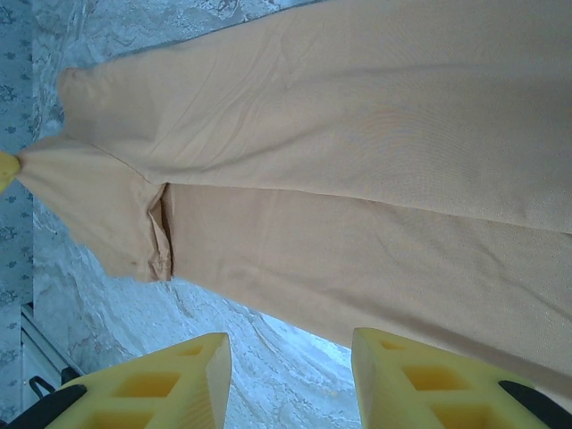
Input: am i right that the surface at x=376, y=182 is further from camera than the surface at x=527, y=60
(A) No
(B) Yes
Output: B
Input: am i right that the surface at x=306, y=304 is further from camera than the surface at x=239, y=303
(A) No
(B) Yes
Output: A
Input: am i right that the surface at x=328, y=366 is further from camera than the surface at x=133, y=92
(A) No
(B) Yes
Output: A
